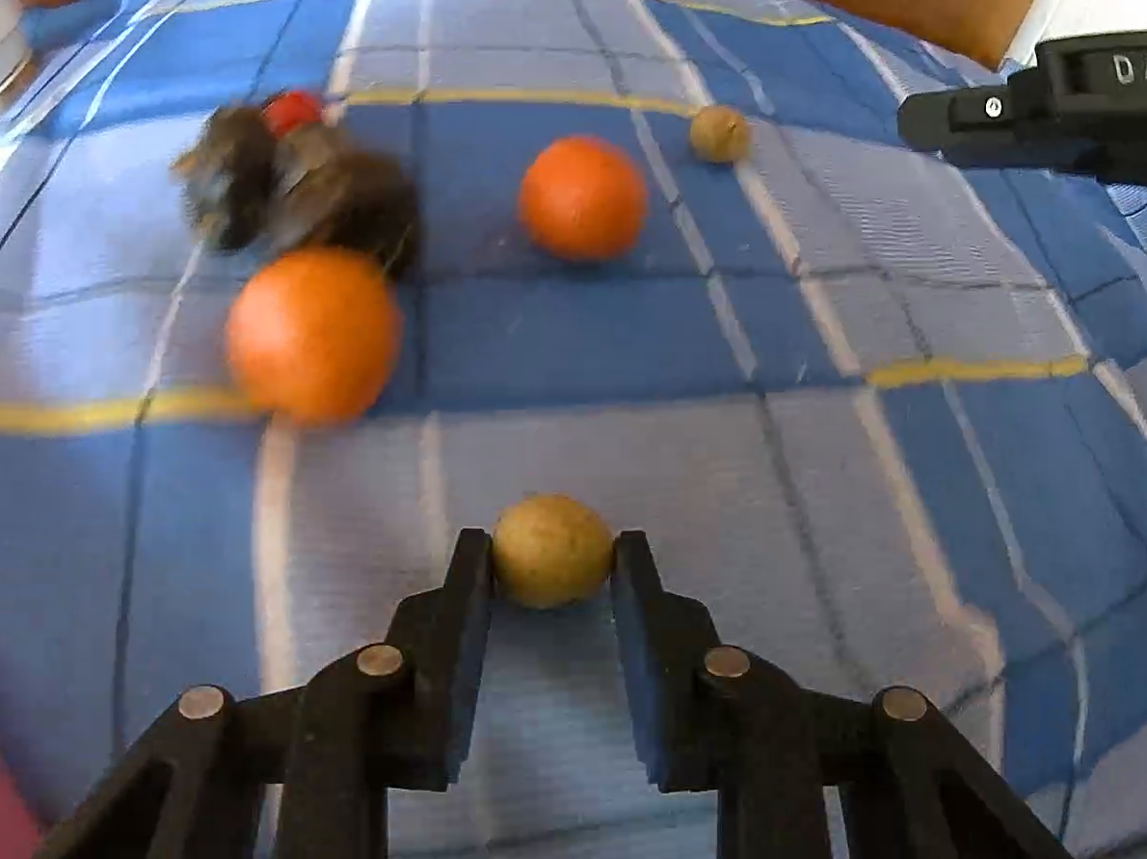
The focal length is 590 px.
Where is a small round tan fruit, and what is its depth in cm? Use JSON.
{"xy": [550, 539], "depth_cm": 10.9}
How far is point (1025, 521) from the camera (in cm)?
15.0
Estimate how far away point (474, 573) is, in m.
0.100
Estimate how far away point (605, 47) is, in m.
0.275
